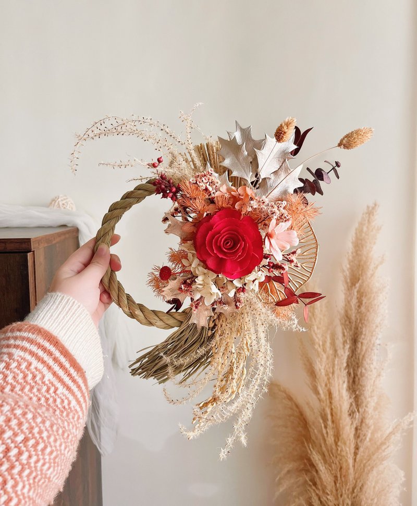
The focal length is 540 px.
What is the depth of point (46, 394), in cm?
50.7
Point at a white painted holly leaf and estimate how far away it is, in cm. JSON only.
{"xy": [241, 152], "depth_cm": 60.8}
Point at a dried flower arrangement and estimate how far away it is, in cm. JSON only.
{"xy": [220, 258], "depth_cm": 57.4}
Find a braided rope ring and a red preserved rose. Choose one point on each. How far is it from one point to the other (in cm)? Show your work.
Braided rope ring: at (111, 274), depth ~ 65.6 cm
Red preserved rose: at (229, 243), depth ~ 56.8 cm
Offset in the image plane ~ 14.4 cm
Depth offset = 65.6 - 56.8 = 8.8 cm
Straight-line distance = sqrt(offset in the image plane**2 + depth offset**2) = sqrt(14.4**2 + 8.8**2) = 16.9 cm
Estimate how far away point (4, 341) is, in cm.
52.2
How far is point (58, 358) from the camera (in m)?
0.53
